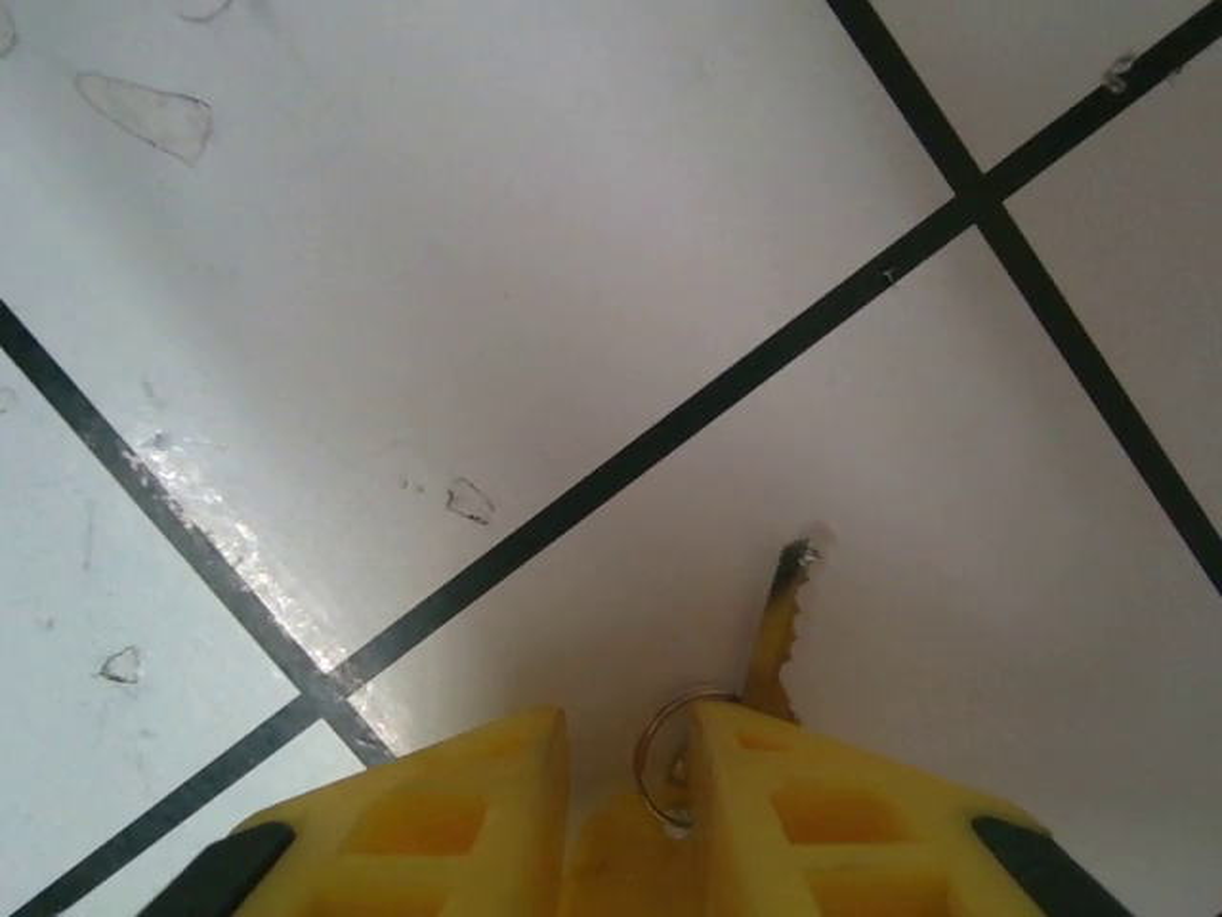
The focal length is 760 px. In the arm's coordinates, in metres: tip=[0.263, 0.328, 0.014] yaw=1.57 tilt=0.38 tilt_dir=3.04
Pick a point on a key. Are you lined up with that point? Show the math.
Key: at (779, 640)
Where the gripper would land: (626, 733)
Gap right in the picture ≈ 0.019 m
Gap up in the picture ≈ 0.012 m
Picture right, in the arm's axes = (cos(yaw), sin(yaw)) = (cos(1.57), sin(1.57)) = (0.001, 1.000)
Picture up, in the arm's axes = (-sin(yaw), cos(yaw)) = (-1.000, 0.001)
Move = gap right · picture right + gap up · picture up = 0.019 · (0.001, 1.000) + 0.012 · (-1.000, 0.001) = (-0.012, 0.019) m
Target = tip + move = (0.263, 0.328) + (-0.012, 0.019) = (0.251, 0.347) m
Length of the move = √((-0.012)² + 0.019²) = 0.022 m
Lined up (within 0.02 m)? 0.022 ≥ 0.02, so no
